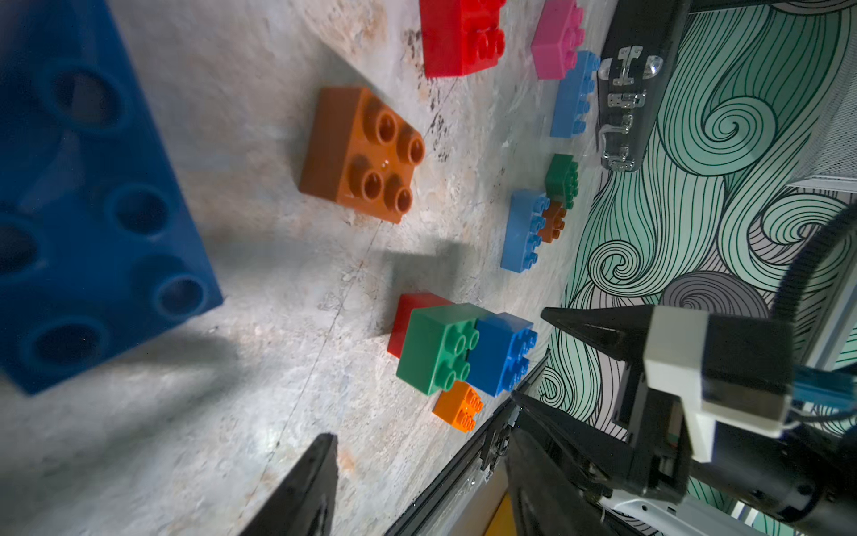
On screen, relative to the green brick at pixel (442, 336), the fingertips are lower.
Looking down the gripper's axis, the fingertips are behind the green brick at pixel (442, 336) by 4 centimetres.
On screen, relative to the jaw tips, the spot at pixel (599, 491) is lower.
